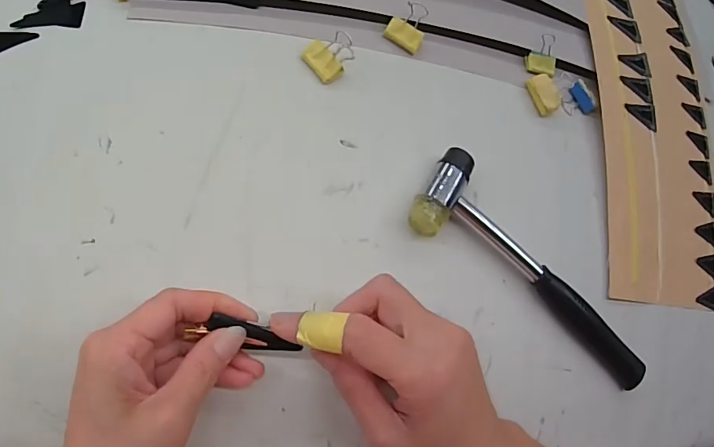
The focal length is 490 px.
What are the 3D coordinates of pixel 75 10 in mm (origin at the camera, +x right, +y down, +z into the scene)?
(-194, -161, 285)

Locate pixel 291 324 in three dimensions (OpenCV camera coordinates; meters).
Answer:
(-0.032, 0.050, 0.236)

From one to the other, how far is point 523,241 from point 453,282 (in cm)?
6.5

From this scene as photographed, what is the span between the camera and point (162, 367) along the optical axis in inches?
9.29

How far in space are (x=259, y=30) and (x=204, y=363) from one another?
0.226 meters

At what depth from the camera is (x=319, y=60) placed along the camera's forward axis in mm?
312

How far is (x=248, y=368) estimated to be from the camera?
0.246 m

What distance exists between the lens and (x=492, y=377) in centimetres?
30.9

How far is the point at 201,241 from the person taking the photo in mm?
276

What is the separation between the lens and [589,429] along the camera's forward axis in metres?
0.323

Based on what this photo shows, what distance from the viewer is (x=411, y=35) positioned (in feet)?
1.099

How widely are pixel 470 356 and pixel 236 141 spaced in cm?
18.8

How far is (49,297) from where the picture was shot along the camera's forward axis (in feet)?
0.794

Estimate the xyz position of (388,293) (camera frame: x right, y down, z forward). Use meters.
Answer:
(0.017, 0.035, 0.245)

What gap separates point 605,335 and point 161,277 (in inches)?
12.61

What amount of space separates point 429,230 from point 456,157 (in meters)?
0.052

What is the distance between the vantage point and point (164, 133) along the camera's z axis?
283mm
